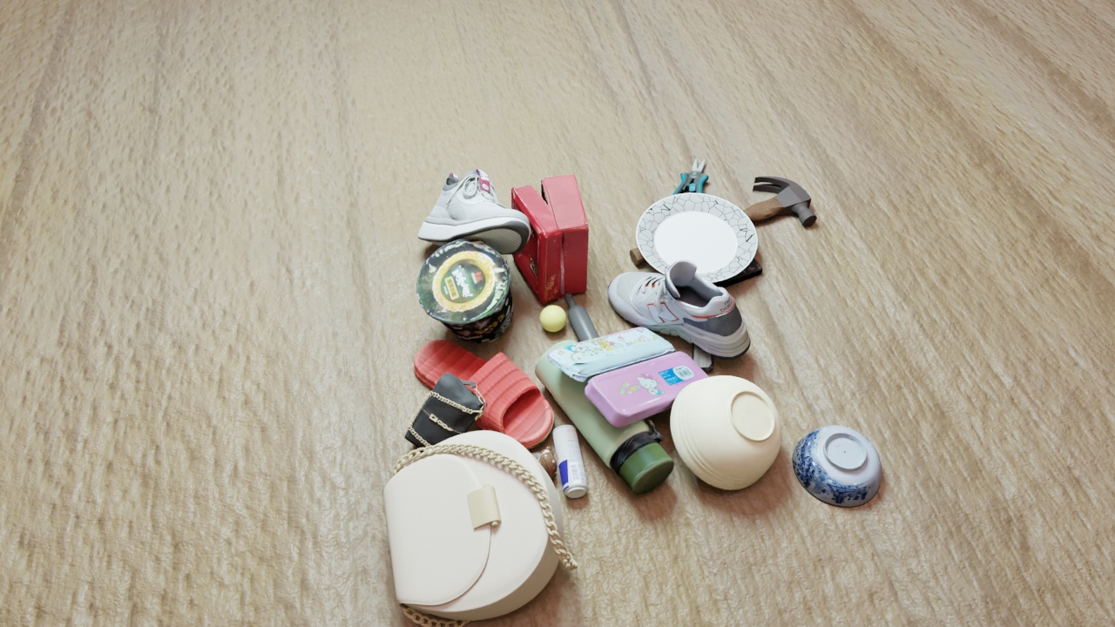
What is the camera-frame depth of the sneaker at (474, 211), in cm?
122.8
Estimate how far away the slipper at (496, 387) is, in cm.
112.0
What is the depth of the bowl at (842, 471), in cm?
103.0
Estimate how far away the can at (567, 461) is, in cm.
105.3
